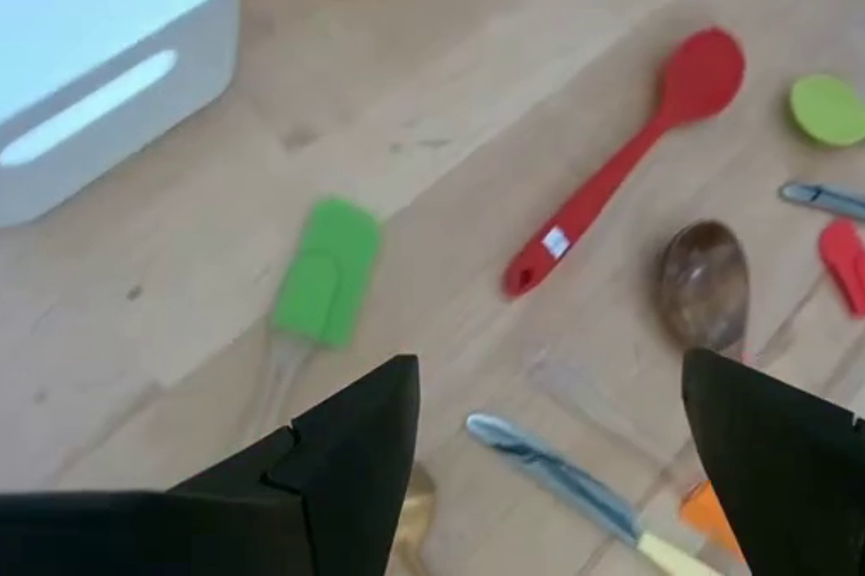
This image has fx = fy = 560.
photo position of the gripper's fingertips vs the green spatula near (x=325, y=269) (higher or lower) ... lower
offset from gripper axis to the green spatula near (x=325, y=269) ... 8.4 centimeters to the left, 2.4 centimeters down
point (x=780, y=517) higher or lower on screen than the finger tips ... lower
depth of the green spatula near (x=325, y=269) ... 23.8 centimeters
